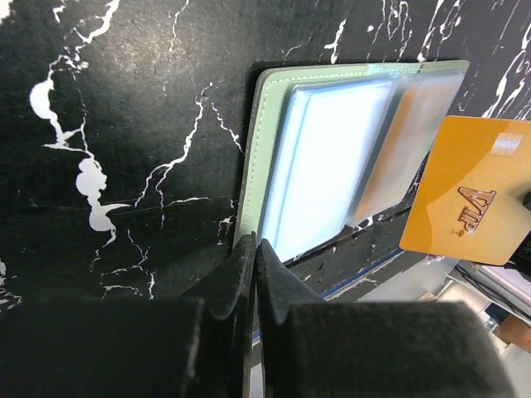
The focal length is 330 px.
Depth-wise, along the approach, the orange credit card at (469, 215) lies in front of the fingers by 1.6 centimetres.
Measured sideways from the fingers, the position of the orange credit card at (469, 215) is 10.5 centimetres right.
